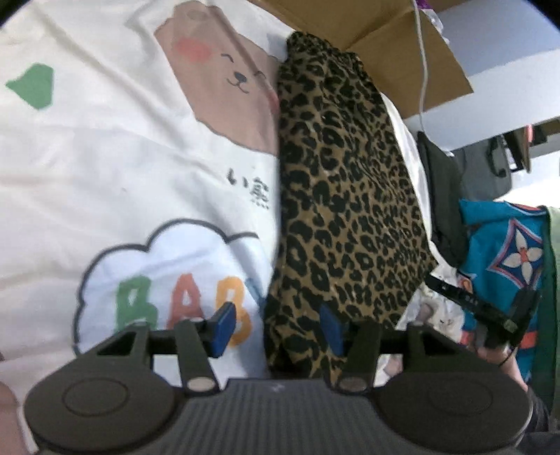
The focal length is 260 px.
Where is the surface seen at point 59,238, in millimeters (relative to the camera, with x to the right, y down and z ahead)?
(-131, -2, 112)

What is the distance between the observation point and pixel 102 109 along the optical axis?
13.8 centimetres

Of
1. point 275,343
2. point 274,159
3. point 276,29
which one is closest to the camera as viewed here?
point 275,343

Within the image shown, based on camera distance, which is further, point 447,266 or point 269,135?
point 447,266

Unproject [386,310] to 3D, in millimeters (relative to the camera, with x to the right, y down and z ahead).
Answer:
(130, 85, 303)

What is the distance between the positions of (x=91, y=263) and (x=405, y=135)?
0.60 meters

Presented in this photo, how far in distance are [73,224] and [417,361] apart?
7.12 inches

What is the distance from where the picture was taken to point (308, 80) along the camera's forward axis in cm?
25.4

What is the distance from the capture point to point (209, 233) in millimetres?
187

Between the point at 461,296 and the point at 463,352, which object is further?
the point at 461,296

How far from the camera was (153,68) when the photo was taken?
0.558 ft

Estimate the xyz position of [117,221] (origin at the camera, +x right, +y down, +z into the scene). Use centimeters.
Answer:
(-10.4, -1.3, 14.1)

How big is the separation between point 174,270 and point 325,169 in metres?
0.18

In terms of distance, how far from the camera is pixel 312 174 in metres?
0.24

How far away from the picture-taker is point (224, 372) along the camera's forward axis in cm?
16.9

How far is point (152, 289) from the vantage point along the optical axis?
15.1cm

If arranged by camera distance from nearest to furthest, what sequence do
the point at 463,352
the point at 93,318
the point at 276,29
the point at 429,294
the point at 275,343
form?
the point at 463,352 < the point at 93,318 < the point at 275,343 < the point at 276,29 < the point at 429,294

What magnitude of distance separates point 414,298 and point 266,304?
0.917ft

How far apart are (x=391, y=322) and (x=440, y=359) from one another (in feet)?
0.88

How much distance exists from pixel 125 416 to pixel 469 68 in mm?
832

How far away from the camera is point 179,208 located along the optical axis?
17.4 cm

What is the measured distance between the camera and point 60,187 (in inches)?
4.50

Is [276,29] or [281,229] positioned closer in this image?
[281,229]
